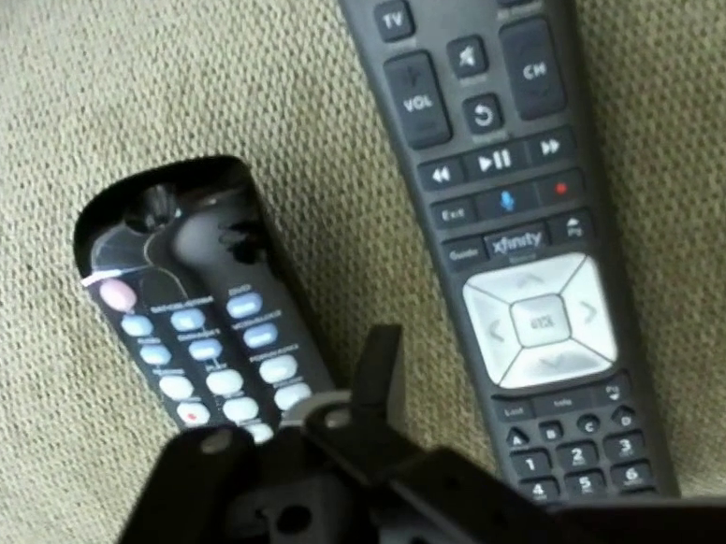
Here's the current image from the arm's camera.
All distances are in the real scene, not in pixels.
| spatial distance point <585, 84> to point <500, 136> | 0.022 meters |
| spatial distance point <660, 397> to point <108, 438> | 0.179 meters |
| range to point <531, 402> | 0.175 meters |
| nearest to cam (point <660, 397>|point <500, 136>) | point <500, 136> |
